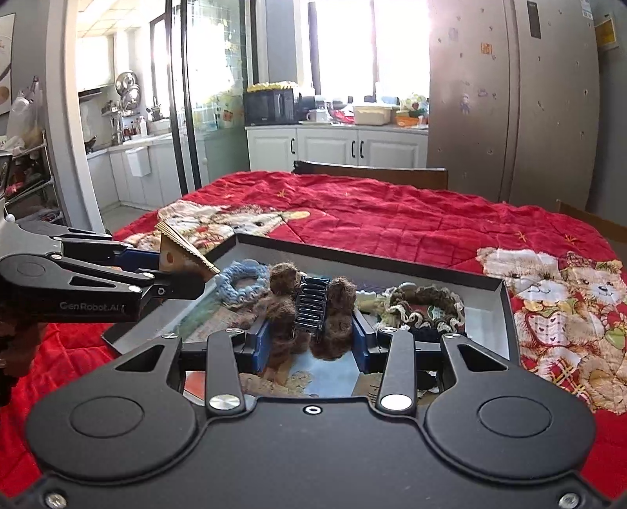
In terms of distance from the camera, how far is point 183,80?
1571mm

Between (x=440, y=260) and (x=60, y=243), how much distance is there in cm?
40.5

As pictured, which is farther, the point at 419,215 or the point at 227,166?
the point at 227,166

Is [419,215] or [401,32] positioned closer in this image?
[419,215]

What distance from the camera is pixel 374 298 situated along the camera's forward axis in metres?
0.265

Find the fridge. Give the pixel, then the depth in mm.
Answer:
(510, 98), 973 mm

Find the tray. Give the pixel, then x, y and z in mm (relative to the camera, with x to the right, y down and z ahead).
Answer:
[506, 309], at (177, 58, 220)

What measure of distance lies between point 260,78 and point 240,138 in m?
0.584

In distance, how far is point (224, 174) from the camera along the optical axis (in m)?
2.173

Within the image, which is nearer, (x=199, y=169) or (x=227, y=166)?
(x=199, y=169)

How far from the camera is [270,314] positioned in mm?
124

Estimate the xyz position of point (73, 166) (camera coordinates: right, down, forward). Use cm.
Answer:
(-117.3, -39.4, 103.8)

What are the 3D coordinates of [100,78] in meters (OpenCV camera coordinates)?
(-2.780, -2.203, 2.583)

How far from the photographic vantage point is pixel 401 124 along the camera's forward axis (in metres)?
1.735

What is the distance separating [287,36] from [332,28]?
37.5 centimetres

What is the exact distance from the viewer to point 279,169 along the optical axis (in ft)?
6.991

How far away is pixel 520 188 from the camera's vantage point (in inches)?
44.00

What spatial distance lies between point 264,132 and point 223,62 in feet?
2.309

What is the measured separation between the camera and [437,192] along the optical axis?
1.899 feet
